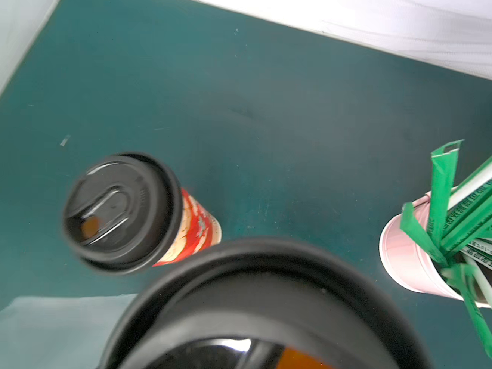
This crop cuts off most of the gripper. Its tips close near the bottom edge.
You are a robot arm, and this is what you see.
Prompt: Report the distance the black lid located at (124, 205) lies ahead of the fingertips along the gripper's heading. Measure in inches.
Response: 3.7 in

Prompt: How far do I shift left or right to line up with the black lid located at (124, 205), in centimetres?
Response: 9.0 cm left

